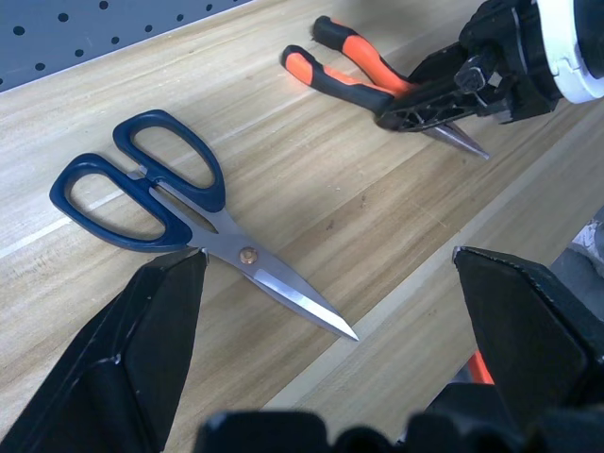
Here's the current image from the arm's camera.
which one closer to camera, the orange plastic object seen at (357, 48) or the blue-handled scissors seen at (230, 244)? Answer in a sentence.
Between the orange plastic object seen at (357, 48) and the blue-handled scissors seen at (230, 244), the one more in the foreground is the blue-handled scissors.
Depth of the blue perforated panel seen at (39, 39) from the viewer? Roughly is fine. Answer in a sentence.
The blue perforated panel seen at (39, 39) has a depth from the camera of 214 mm.
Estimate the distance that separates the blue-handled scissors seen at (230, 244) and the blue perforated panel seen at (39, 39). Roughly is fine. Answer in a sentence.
The actual distance between the blue-handled scissors seen at (230, 244) and the blue perforated panel seen at (39, 39) is close to 166 mm.
